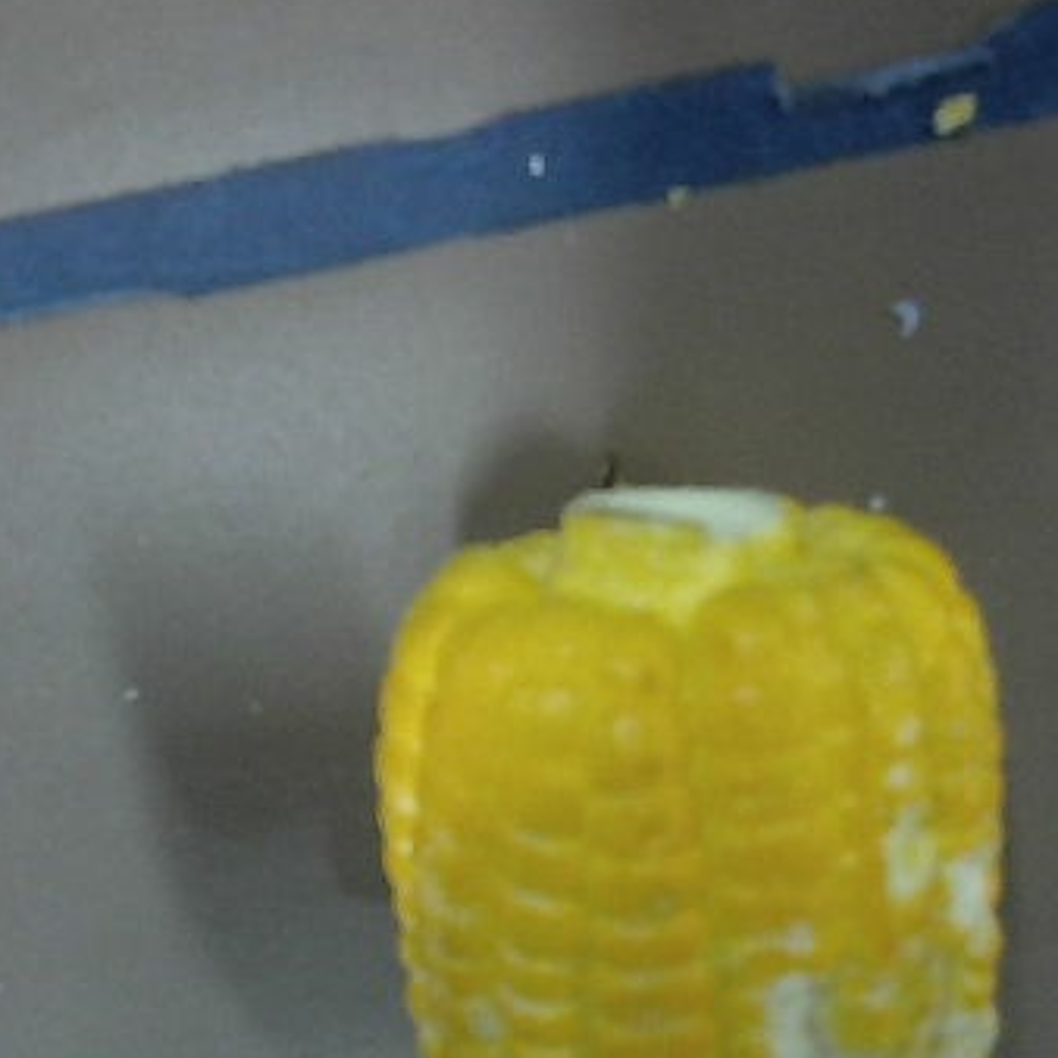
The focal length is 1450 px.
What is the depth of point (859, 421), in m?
0.14
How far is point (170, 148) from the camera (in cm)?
12.9
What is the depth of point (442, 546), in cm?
14.2
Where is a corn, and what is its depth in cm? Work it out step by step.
Location: (693, 740)
Edges: (399, 910), (993, 910)
Apparent span = 993 - 399 = 594 px
Physical span ≈ 4.7 cm
Depth = focal length × physical span / apparent span = 1450 × 4.7 / 594 = 11.5 cm
